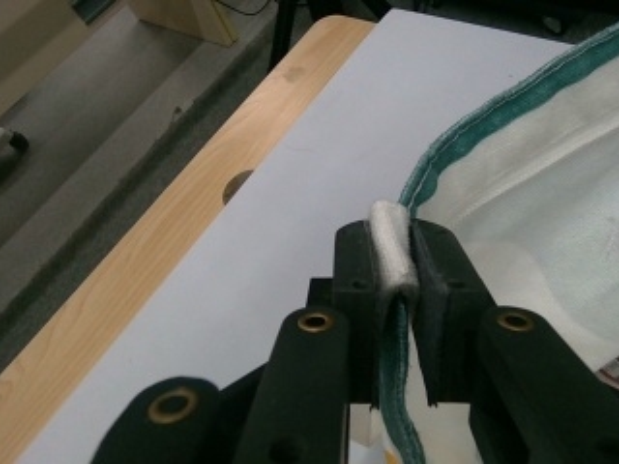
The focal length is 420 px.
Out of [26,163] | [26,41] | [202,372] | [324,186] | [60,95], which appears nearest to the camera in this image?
[202,372]

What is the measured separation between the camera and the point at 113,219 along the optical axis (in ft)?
4.348

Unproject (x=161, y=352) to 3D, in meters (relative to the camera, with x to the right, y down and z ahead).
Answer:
(-0.111, 0.092, 0.329)

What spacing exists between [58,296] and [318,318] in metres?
1.373

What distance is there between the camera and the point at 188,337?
12.92 inches

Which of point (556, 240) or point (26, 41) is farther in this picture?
point (26, 41)

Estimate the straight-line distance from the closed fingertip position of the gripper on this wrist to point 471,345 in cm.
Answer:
4.0

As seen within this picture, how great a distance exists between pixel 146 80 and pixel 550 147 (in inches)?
66.07

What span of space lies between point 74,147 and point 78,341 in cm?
134.5

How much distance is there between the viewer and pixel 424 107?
0.365m

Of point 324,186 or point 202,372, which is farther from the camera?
point 324,186

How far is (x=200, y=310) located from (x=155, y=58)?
156.9 cm

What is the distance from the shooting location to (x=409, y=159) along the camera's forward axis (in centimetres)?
34.3

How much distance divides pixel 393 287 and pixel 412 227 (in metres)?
0.029

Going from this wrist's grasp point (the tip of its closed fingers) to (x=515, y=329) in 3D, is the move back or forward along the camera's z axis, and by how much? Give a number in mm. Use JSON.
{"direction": "back", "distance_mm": 46}

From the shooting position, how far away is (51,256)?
1.311m

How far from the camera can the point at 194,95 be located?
1466 mm

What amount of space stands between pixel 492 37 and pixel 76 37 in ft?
3.918

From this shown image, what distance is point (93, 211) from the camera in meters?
1.347

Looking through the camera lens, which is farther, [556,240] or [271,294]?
[271,294]

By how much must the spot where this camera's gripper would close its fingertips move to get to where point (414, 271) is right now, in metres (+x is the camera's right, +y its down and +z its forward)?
(0.004, 0.002, -0.018)

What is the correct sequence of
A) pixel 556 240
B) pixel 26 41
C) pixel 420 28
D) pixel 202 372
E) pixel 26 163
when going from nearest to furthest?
pixel 556 240 → pixel 202 372 → pixel 420 28 → pixel 26 41 → pixel 26 163

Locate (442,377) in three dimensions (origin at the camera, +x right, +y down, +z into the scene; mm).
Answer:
(25, 28, 78)

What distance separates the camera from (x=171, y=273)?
14.24 inches

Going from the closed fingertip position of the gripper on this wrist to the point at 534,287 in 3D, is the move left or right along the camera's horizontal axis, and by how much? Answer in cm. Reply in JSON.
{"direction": "right", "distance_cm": 7.7}

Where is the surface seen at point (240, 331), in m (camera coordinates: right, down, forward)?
(-0.050, 0.074, 0.316)

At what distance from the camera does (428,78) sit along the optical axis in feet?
1.245
